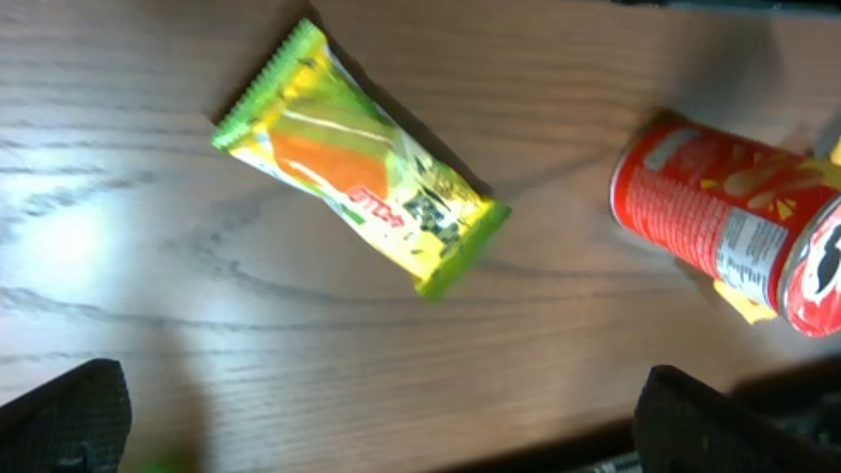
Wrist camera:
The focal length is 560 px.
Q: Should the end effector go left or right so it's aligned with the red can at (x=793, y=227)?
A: right
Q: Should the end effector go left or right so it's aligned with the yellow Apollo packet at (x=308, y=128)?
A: left
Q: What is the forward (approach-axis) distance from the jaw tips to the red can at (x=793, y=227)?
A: about 11.3 cm
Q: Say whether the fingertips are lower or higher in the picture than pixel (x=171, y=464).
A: higher
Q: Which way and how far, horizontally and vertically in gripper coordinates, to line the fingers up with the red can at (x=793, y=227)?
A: right: 15.9 cm and down: 3.2 cm
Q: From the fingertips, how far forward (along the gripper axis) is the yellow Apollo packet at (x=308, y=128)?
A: about 12.4 cm
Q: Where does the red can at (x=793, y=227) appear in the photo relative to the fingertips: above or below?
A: above
